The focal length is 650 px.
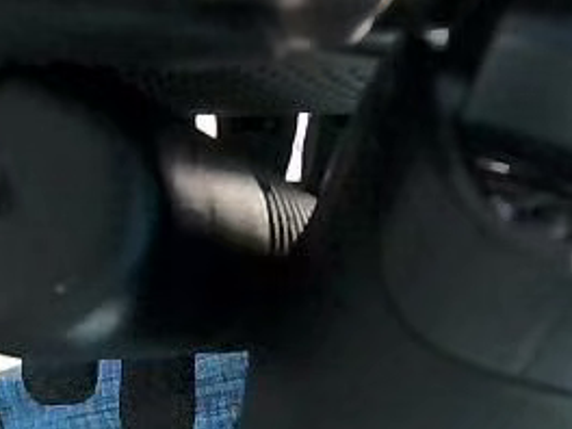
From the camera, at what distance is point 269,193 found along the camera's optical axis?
0.088 metres

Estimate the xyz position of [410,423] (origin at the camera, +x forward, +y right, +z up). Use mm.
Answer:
(53, 10, -17)

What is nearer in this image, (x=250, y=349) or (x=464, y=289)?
(x=464, y=289)

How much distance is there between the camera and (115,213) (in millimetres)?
57

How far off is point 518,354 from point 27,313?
1.62 inches

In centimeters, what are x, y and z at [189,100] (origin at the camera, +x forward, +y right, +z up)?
(8.3, -1.2, 1.4)

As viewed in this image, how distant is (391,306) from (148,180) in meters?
0.024

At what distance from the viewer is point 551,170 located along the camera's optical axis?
52 millimetres

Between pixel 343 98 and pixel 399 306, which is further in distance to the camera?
pixel 343 98

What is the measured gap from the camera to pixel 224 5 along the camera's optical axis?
5.0 centimetres

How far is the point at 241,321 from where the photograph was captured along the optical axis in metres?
0.075

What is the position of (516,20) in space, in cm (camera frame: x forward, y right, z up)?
(4.9, 1.5, 1.2)

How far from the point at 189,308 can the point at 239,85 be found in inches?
1.14

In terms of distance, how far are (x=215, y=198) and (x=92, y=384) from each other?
7.8cm

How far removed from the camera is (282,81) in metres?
0.084

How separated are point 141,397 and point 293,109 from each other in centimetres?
6.9

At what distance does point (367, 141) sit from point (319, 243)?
0.033 ft

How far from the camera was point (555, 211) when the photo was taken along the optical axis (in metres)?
0.049

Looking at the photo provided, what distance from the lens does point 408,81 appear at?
0.179ft

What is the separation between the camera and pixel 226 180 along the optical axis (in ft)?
0.255
